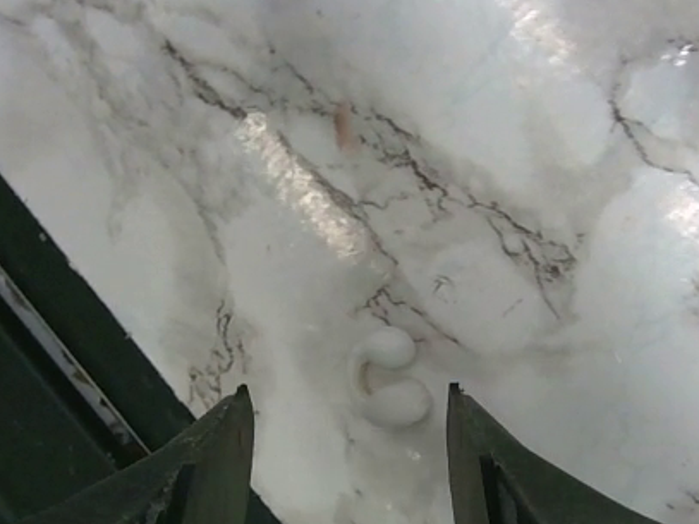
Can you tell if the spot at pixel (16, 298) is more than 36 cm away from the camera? no
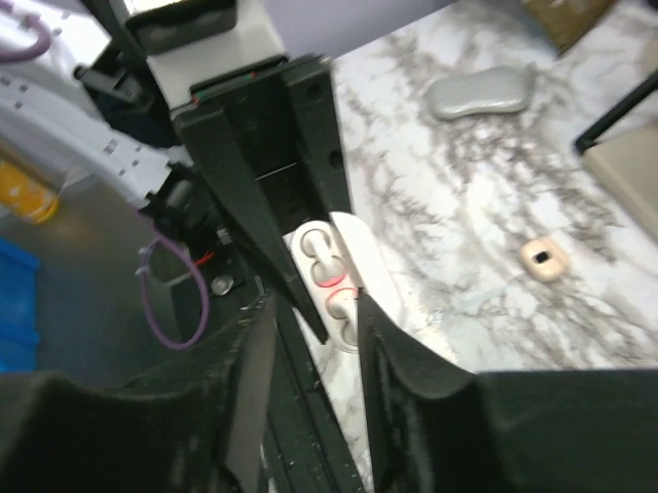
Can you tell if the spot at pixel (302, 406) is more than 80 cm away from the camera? no
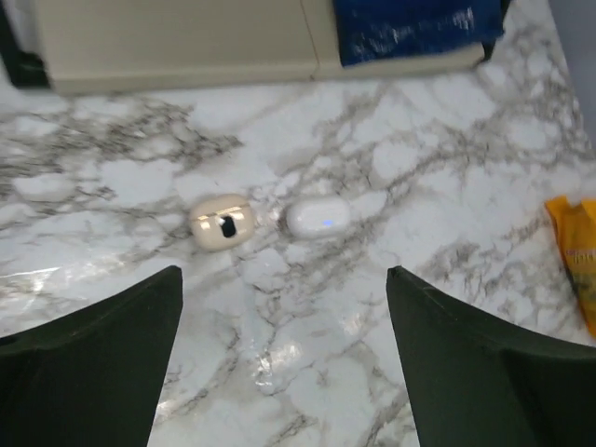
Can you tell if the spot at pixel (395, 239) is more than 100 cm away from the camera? no
